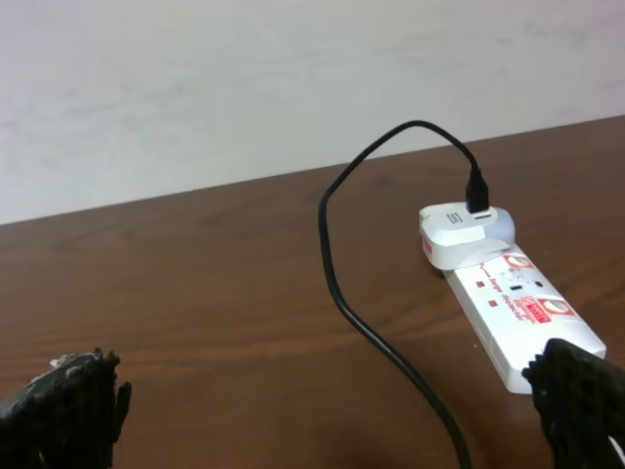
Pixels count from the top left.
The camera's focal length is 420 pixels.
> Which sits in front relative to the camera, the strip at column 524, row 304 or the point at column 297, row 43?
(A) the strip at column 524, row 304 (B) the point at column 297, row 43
(A)
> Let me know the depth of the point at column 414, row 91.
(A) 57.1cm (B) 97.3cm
(A)
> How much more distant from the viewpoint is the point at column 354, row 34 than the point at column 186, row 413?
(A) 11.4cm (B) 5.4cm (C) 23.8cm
(C)
